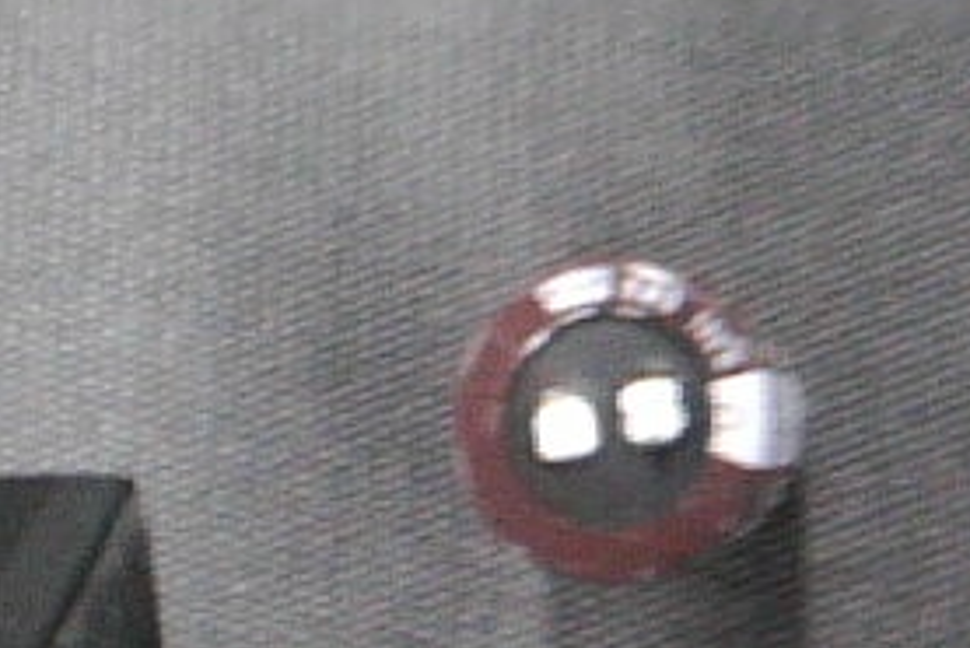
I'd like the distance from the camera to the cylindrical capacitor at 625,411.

16.5 cm.

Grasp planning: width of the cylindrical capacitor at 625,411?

3.1 cm.

